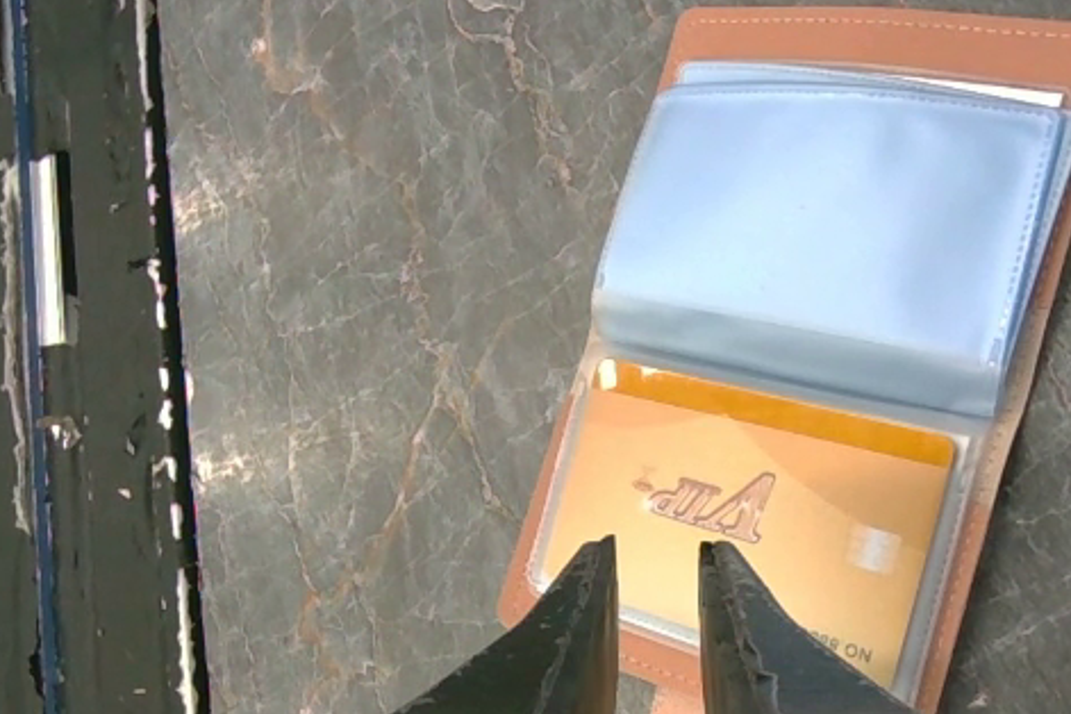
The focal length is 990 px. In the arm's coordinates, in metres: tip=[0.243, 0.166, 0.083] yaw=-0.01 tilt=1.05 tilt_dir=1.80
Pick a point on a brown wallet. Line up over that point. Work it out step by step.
Brown wallet: at (915, 42)
Spot straight below the gripper: (790, 560)
Offset right in the picture ≈ 0.033 m
Offset up in the picture ≈ 0.111 m
Picture right, in the arm's axes = (cos(yaw), sin(yaw)) = (cos(-0.01), sin(-0.01)) = (1.000, -0.010)
Picture up, in the arm's axes = (-sin(yaw), cos(yaw)) = (0.010, 1.000)
Move = offset right × picture right + offset up × picture up = 0.033 × (1.000, -0.010) + 0.111 × (0.010, 1.000) = (0.034, 0.111) m
Target = tip + move = (0.243, 0.166) + (0.034, 0.111) = (0.277, 0.277) m
Distance to move = √(0.034² + 0.111²) = 0.116 m
Lined up to begin with (within 0.02 m)? 0.116 ≥ 0.02, so no
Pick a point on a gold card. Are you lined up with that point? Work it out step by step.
Gold card: at (701, 462)
Spot straight below the gripper: (790, 560)
Offset right in the picture ≈ -0.016 m
Offset up in the picture ≈ 0.022 m
Picture right, in the arm's axes = (cos(yaw), sin(yaw)) = (cos(-0.01), sin(-0.01)) = (1.000, -0.010)
Picture up, in the arm's axes = (-sin(yaw), cos(yaw)) = (0.010, 1.000)
Move = offset right × picture right + offset up × picture up = -0.016 × (1.000, -0.010) + 0.022 × (0.010, 1.000) = (-0.016, 0.022) m
Target = tip + move = (0.243, 0.166) + (-0.016, 0.022) = (0.227, 0.188) m
Distance to move = √((-0.016)² + 0.022²) = 0.027 m
Lined up (within 0.02 m)? 0.027 ≥ 0.02, so no
